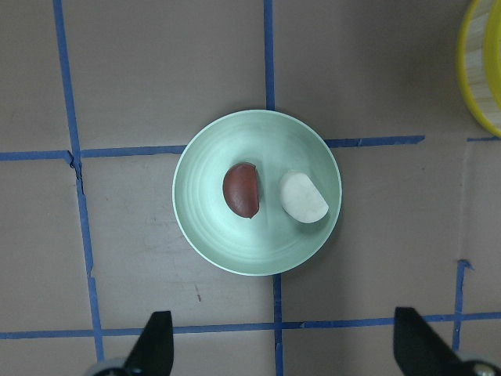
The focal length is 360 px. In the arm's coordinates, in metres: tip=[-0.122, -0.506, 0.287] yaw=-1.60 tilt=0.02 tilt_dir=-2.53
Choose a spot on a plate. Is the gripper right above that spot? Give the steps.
Plate: pixel (270, 243)
Spot straight below the gripper: (260, 204)
Error right in the image ≈ 0.011 m
Error up in the image ≈ -0.050 m
Image right, in the arm's axes = (cos(yaw), sin(yaw)) = (cos(-1.60), sin(-1.60)) = (-0.029, -1.000)
Image up, in the arm's axes = (-sin(yaw), cos(yaw)) = (1.000, -0.029)
Move = error right × image right + error up × image up = 0.011 × (-0.029, -1.000) + (-0.050) × (1.000, -0.029) = (-0.050, -0.010) m
New position = tip + move = (-0.122, -0.506) + (-0.050, -0.010) = (-0.172, -0.516) m
Length of the move = √((-0.050)² + (-0.010)²) = 0.051 m
Lined up (within 0.02 m)? 0.051 ≥ 0.02, so no
